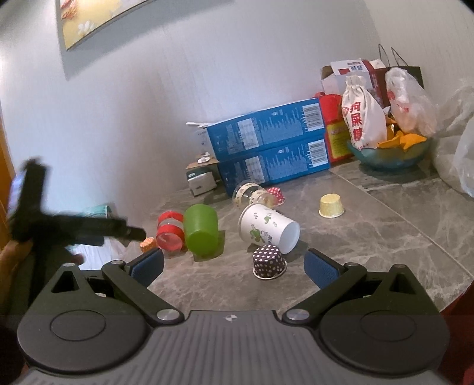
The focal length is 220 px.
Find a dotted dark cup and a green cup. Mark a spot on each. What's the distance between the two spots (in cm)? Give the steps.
Dotted dark cup: pixel (268, 262), depth ≈ 28.5 cm
Green cup: pixel (200, 230), depth ≈ 38.1 cm
Difference across the image ≈ 11.0 cm
Depth difference = 38.1 − 28.5 = 9.6 cm
Straight-line distance = √(difference across the image² + depth difference²) = √(11.0² + 9.6²) = 14.6 cm
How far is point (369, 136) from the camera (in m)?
0.426
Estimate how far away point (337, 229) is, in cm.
33.6
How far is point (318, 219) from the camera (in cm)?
38.3
